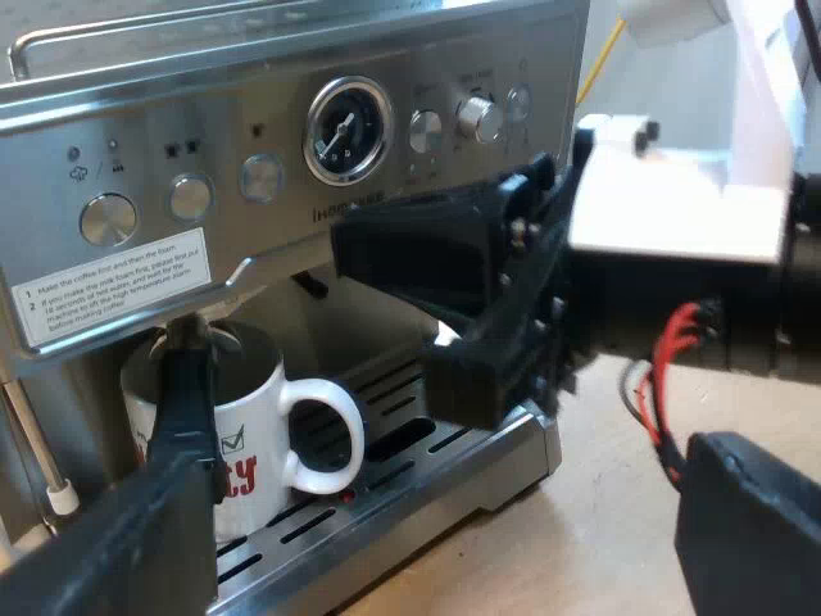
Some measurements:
Work out the camera-relative left/right, up/down and forward/back move that takes the drip tray at <429, 471> to the spot where the espresso machine at <177, 180> is. Measure in m.
0.091 left, then 0.140 up, then 0.195 back
From the camera's view, to reach the white instruction sticker, which way must the white mug travel horizontally?
left
In image coordinates, must the white instruction sticker move up or down to reach the espresso machine at <177, 180>?
up
hey, quick one: if someone slid the drip tray at <429, 471> over to the white instruction sticker, would it be getting closer to the camera or farther from it?
closer
